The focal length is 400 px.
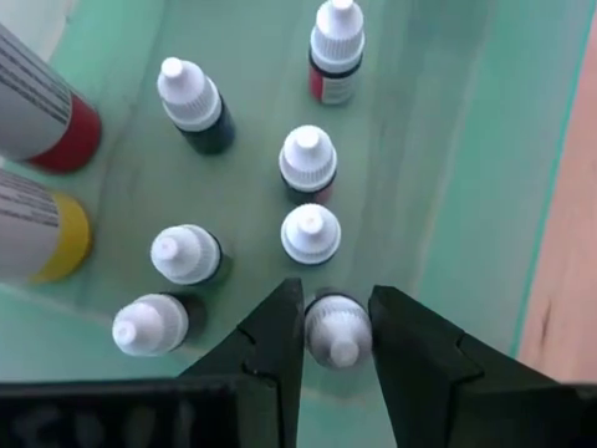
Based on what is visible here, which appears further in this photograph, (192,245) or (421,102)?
(421,102)

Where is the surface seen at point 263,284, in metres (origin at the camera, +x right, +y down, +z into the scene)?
(-0.013, 0.022, 0.149)

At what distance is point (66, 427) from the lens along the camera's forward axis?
0.119ft

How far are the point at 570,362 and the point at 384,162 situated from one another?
0.099 metres

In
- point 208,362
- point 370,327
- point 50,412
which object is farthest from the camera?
point 370,327

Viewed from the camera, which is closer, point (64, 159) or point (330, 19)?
point (330, 19)

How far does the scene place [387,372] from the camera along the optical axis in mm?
90

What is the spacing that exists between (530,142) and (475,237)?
0.044 m

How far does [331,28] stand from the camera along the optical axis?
0.119 meters

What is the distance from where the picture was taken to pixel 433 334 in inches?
2.93

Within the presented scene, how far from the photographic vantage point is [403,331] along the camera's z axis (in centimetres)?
8.0

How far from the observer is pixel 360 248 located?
0.495ft

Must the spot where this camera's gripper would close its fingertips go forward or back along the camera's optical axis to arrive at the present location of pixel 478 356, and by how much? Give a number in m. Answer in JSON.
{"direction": "back", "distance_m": 0.043}

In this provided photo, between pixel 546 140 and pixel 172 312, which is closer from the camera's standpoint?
pixel 172 312

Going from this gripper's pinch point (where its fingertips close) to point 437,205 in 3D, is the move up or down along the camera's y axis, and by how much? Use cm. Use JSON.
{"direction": "up", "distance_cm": 2.7}

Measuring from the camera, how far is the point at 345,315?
0.312 ft

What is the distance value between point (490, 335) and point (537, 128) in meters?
0.083

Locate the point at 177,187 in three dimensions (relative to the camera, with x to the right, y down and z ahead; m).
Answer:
(-0.047, -0.014, 0.156)

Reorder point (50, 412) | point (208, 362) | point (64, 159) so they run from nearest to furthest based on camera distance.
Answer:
point (50, 412)
point (208, 362)
point (64, 159)

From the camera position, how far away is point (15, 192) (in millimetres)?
112

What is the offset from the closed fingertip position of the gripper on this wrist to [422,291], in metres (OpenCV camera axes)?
(0.034, 0.005, 0.039)

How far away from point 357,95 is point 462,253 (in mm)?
74

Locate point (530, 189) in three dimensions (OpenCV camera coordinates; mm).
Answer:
(89, -13, 153)

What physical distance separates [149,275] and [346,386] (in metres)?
0.083

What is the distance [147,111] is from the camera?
16.1cm

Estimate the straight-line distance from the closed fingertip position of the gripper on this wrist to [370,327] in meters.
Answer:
0.014
